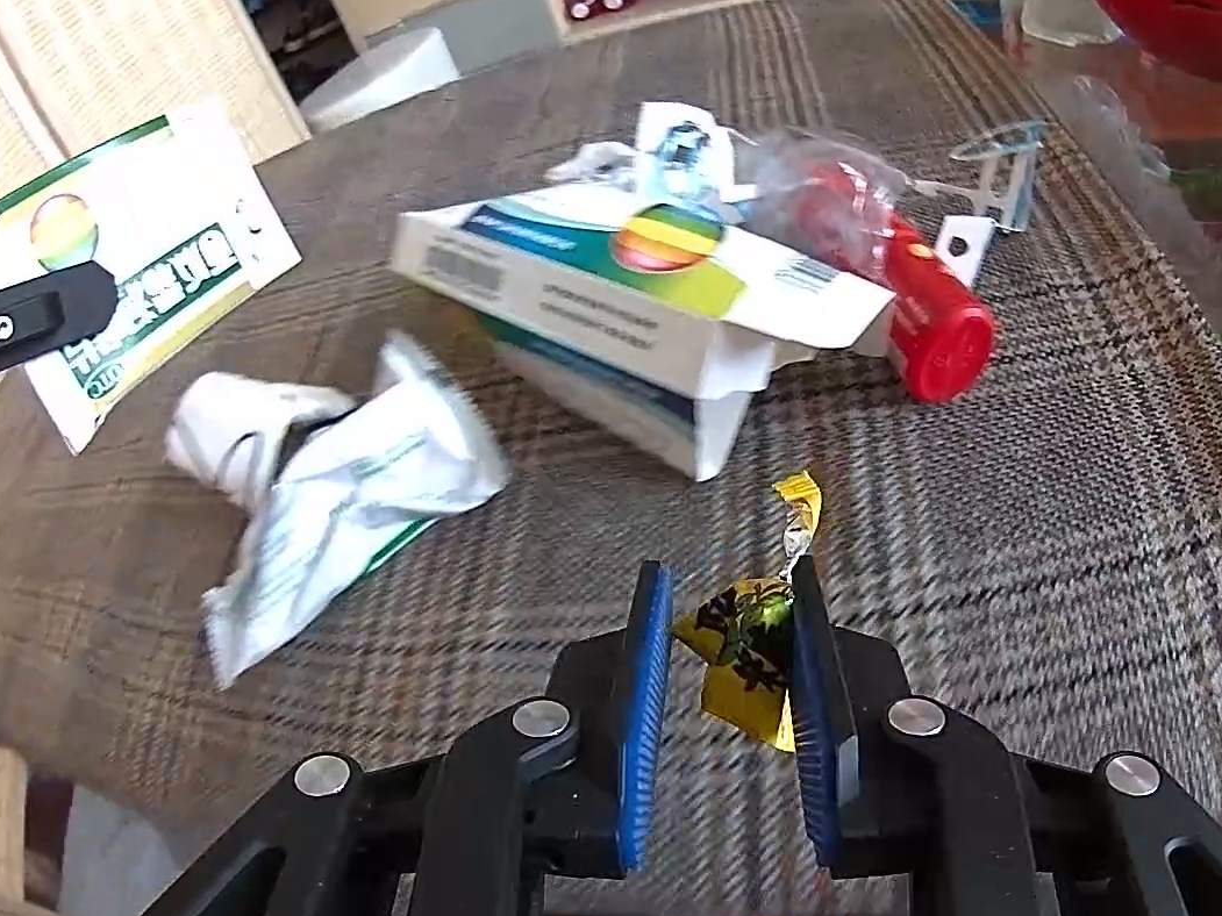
Would the white box seen at (x=645, y=314) go between two walls 0.09 m apart?
yes
Range to the white box seen at (x=645, y=314)? I need it in meters. Leave out the unit.
0.188
the depth at the yellow candy wrapper seen at (x=742, y=629)? I need it in meters. Leave out the unit.
0.104
Tell me how far it is between the yellow candy wrapper seen at (x=742, y=629) and the white box seen at (x=645, y=314). I need it in meters. Leave out the unit.
0.104
